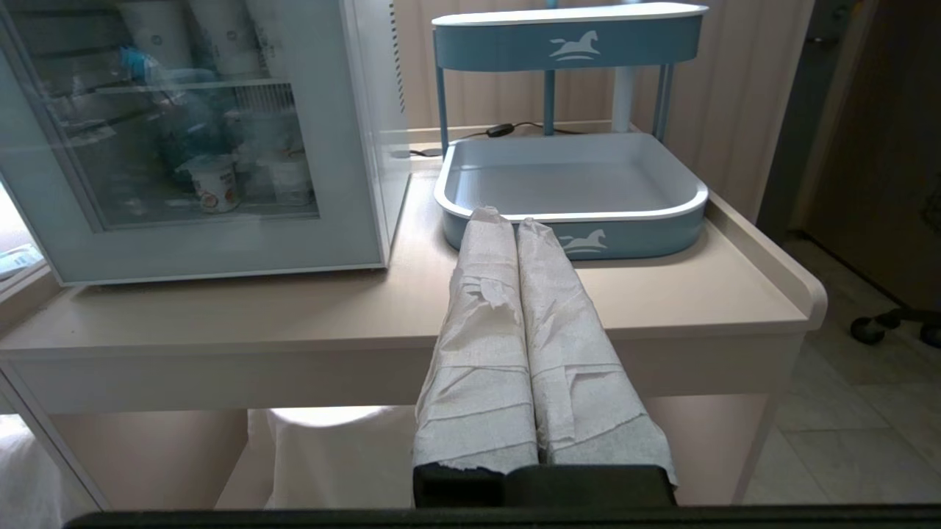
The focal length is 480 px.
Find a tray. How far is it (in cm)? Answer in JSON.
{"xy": [603, 186], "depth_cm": 75.0}
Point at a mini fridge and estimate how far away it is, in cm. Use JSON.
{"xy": [273, 193], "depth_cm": 52.5}
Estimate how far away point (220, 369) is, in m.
0.483
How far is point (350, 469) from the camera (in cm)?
71.6
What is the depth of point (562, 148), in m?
0.829
